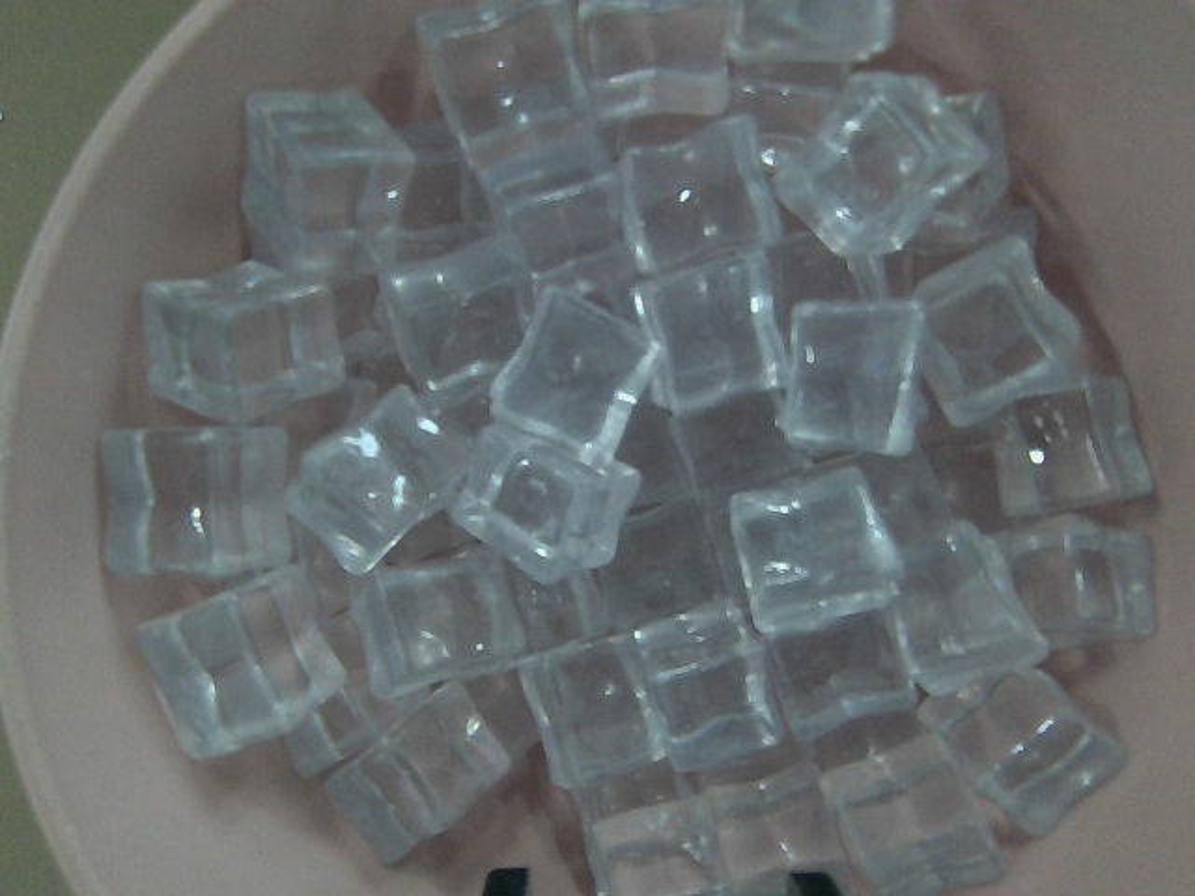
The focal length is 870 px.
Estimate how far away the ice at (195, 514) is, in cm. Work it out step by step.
Actual size ≈ 2.4 cm
Edges: (193, 429), (198, 576)
Apparent size = sqrt((198 - 193)^2 + (576 - 429)^2) = 147 px
Depth = focal length * actual size / apparent size = 870 * 2.4 / 147 = 14.2 cm
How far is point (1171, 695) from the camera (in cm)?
15.3
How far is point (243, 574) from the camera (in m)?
0.14
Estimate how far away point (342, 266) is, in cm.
14.7
